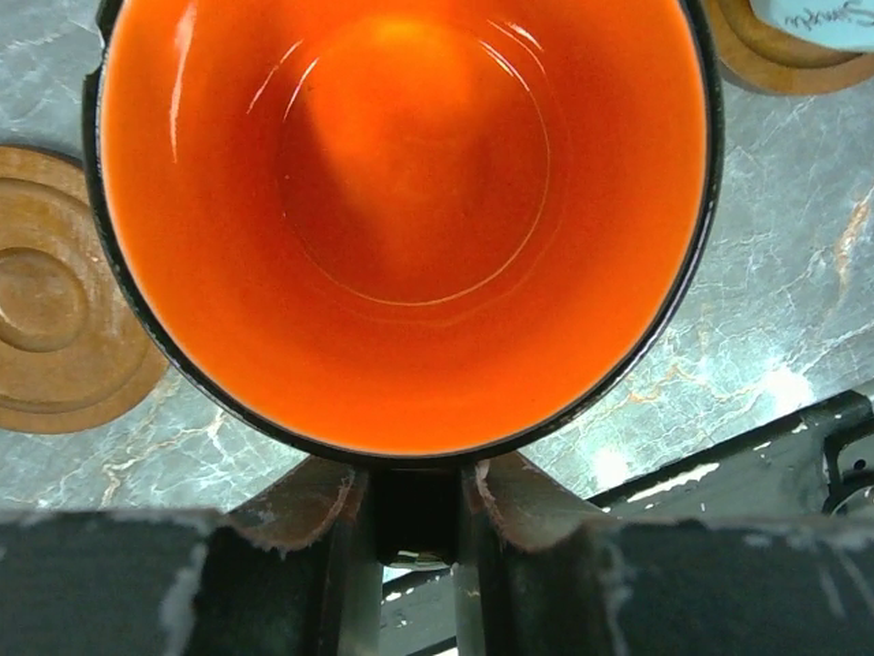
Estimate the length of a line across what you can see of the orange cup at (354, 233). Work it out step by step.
Real size ≈ 8.8 cm
Edge pixels: (101, 233), (705, 233)
Apparent size = 705 − 101 = 604 px
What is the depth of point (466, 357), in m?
0.11
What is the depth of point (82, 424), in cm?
23.2
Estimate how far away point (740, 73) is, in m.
0.21
